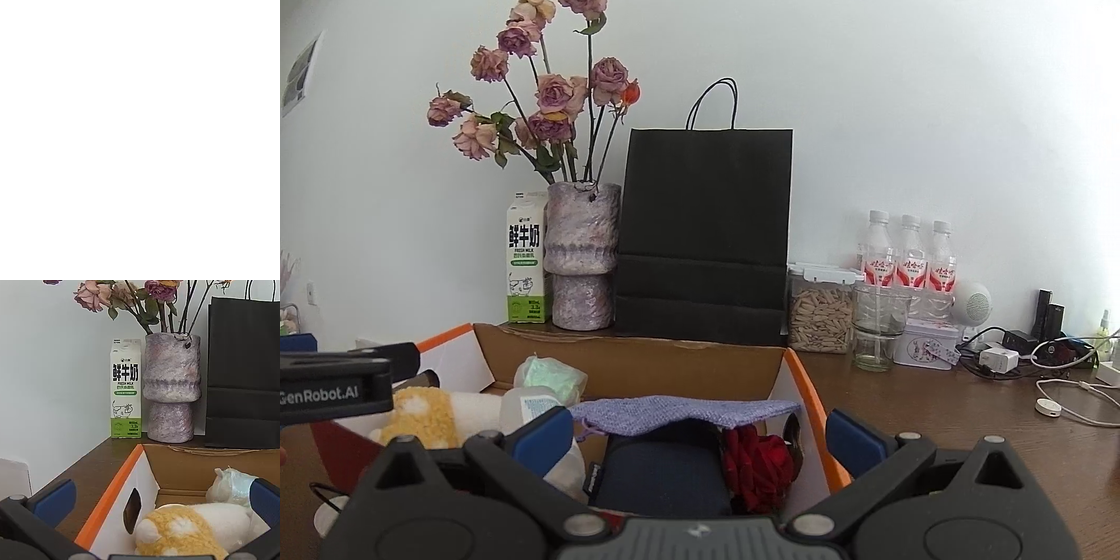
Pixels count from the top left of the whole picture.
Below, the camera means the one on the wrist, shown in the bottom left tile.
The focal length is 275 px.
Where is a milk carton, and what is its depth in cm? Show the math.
Location: (125, 387)
Endpoints: (110, 388), (141, 388)
Apparent size = 141 − 110 = 31 px
True size ≈ 7.2 cm
Depth = focal length × true size / apparent size = 275 × 7.2 / 31 = 63.9 cm
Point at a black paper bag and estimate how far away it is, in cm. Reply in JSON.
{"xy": [264, 373], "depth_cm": 56.5}
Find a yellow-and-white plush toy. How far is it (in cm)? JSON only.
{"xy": [191, 527], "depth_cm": 20.3}
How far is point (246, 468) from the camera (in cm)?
35.7
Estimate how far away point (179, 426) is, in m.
0.628
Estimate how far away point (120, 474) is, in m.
0.264
